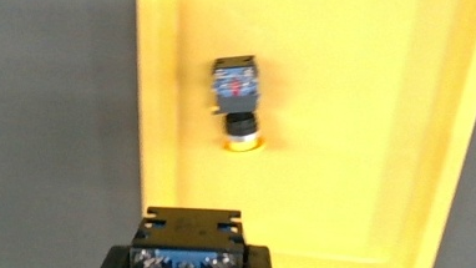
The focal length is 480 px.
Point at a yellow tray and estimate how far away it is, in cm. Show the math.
Position in the image: (369, 24)
Opposite edges: (140, 100), (474, 119)
Span in the image = sqrt((474 - 140)^2 + (119 - 100)^2) = 335 px
Physical span: about 26.5 cm
Distance = focal length * physical span / span in the image = 480 * 26.5 / 335 = 38.0 cm
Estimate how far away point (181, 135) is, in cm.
44.0
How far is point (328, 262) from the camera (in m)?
0.475
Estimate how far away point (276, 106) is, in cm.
41.8
